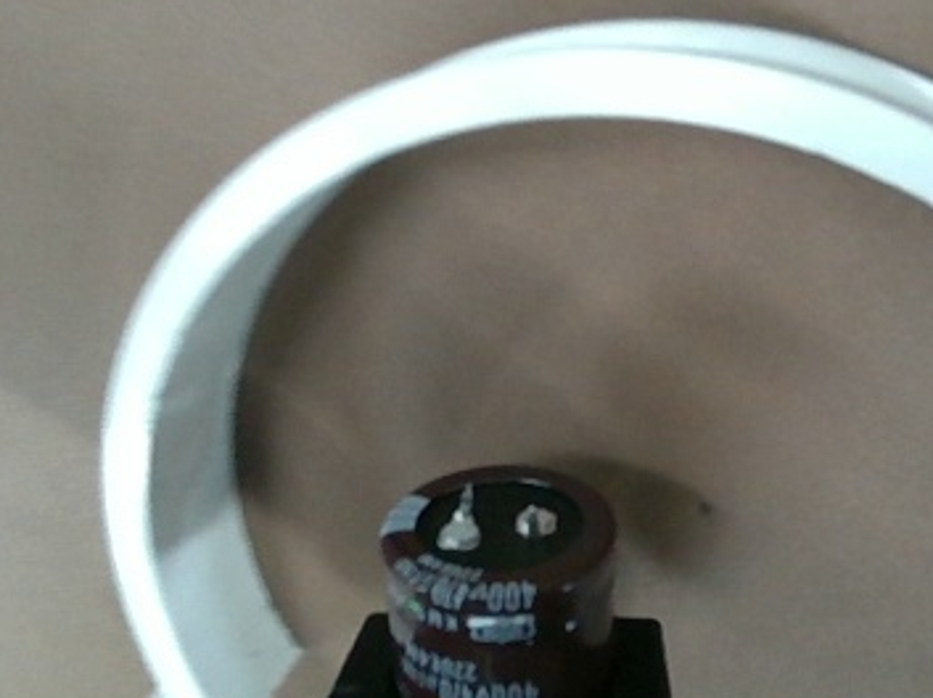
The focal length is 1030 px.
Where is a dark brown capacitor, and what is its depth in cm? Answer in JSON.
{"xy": [492, 654], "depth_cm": 12.6}
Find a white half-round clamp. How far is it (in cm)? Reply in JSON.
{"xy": [778, 85], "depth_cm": 10.4}
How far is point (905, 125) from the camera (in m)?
0.102
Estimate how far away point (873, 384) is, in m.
0.139
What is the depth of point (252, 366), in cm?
16.5
